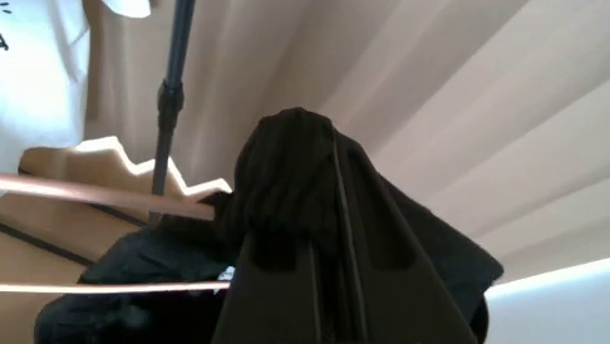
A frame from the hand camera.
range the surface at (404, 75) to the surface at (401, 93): 4.2 centimetres
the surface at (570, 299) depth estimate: 110.4 centimetres
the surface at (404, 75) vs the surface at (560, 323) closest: the surface at (404, 75)
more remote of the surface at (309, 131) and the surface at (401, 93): the surface at (401, 93)
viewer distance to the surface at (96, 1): 74.3 centimetres
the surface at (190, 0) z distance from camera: 38.7 centimetres
